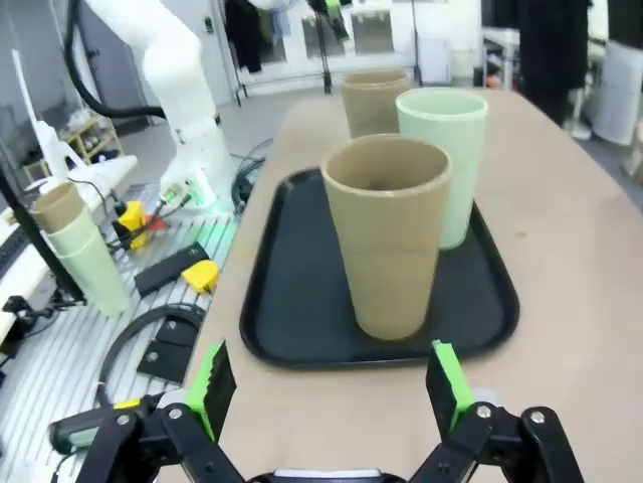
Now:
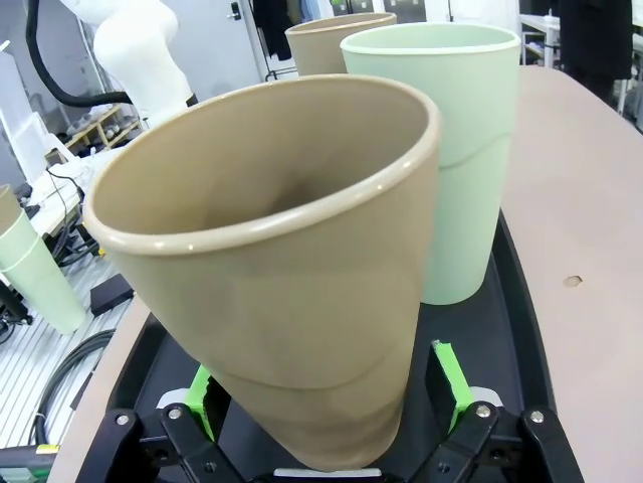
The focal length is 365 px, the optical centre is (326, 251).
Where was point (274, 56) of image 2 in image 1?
[244, 69]
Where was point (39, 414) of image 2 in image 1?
[101, 382]
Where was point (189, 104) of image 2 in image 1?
[216, 120]
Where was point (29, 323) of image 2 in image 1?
[82, 305]
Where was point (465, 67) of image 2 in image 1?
[461, 126]
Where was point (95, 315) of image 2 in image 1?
[142, 296]
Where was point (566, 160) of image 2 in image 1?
[515, 166]
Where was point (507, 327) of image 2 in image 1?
[481, 261]
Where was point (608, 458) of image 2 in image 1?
[551, 325]
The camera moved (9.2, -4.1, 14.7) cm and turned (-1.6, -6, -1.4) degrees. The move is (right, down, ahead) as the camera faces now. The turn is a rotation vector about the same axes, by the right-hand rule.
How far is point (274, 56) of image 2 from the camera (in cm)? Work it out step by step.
In image 1: (244, 69)
Lens distortion: too large to triangulate
Depth ≈ 348.0 cm
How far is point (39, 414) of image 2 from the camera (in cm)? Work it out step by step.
In image 1: (101, 382)
Lens distortion: too large to triangulate
Depth ≈ 35.0 cm
